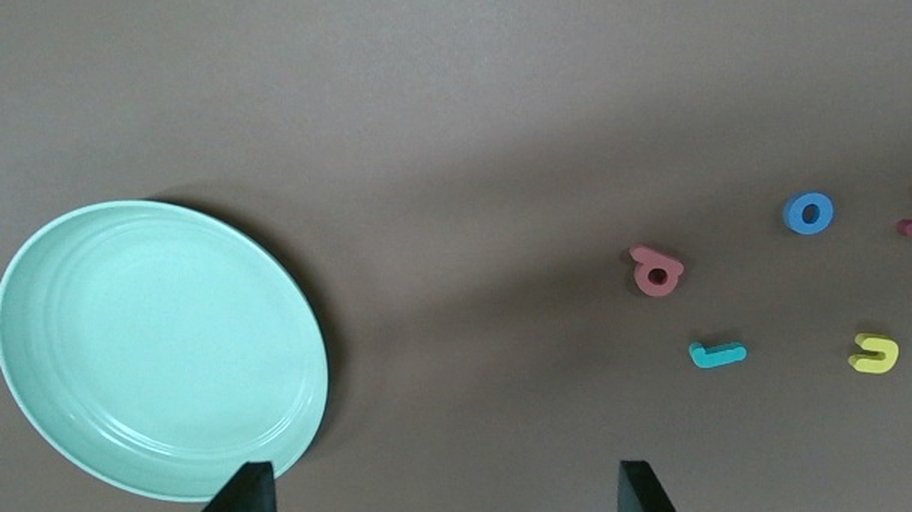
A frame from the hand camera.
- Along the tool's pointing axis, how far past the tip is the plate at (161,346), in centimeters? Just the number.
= 19.7
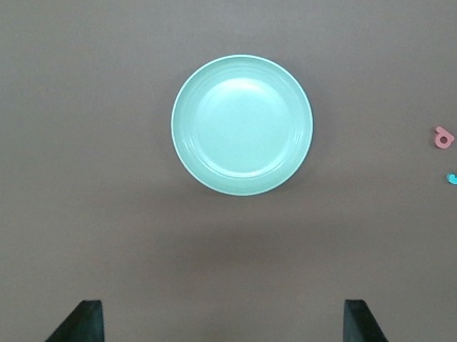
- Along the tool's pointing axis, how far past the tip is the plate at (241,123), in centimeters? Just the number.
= 43.3
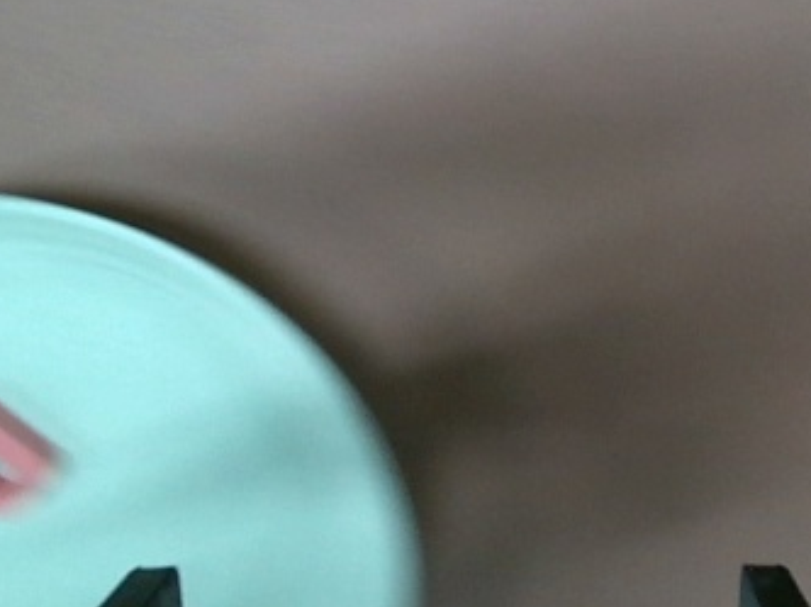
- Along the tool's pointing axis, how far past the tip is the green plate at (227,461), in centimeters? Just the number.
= 8.8
